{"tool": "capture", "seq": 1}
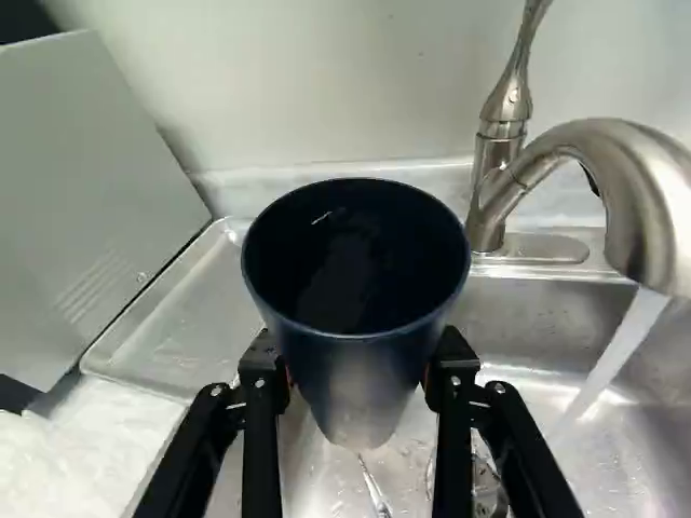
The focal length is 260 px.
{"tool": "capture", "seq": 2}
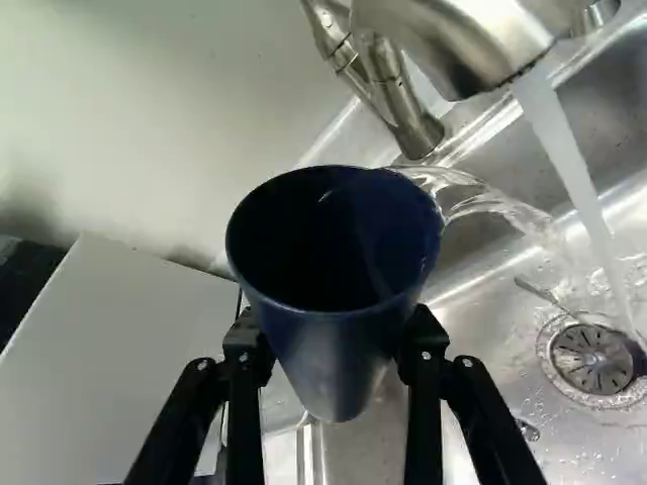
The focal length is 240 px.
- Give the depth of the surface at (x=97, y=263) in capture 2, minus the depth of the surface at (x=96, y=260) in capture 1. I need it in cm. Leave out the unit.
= 7.7
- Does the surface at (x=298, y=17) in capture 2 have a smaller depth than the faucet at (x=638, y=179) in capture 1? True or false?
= False.
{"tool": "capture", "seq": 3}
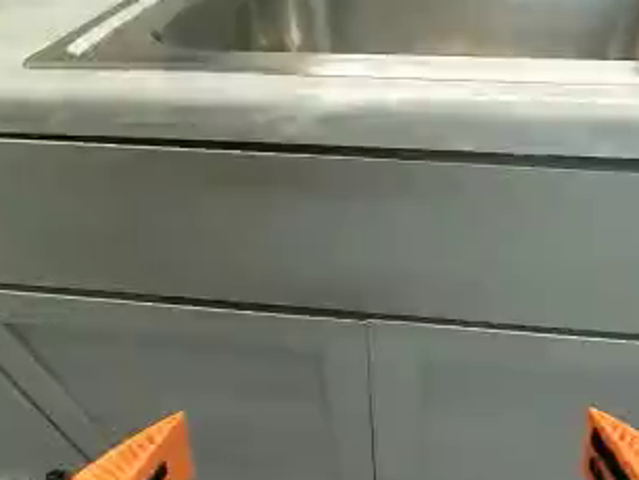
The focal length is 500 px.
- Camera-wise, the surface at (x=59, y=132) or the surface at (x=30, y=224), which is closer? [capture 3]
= surface at (x=59, y=132)
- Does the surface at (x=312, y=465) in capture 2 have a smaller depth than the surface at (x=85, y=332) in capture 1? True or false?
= True.
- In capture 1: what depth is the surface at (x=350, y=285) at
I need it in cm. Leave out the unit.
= 15.7
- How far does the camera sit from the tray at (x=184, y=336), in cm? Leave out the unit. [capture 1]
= 35.3
